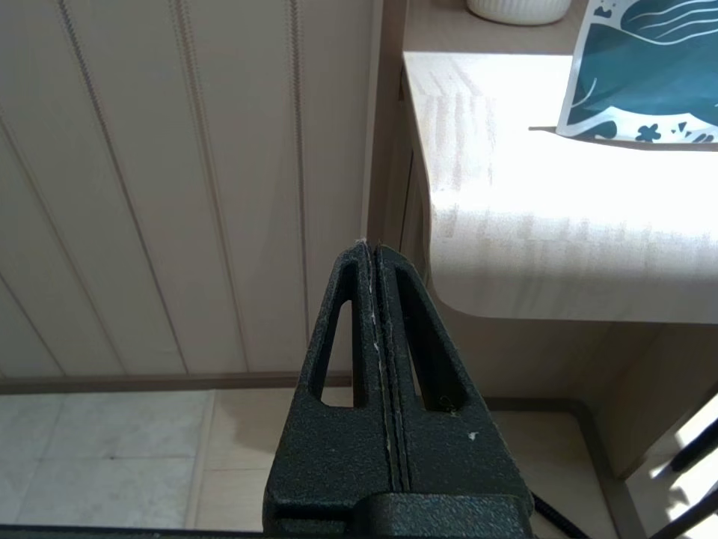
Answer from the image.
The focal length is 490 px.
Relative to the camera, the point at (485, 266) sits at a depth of 260 millimeters.
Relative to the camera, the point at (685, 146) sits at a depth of 299 millimeters.
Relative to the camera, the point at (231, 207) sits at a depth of 703 millimeters.
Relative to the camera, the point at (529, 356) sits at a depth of 910 millimeters.
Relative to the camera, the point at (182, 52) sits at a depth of 554 millimeters.
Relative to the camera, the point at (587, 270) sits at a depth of 263 millimeters.
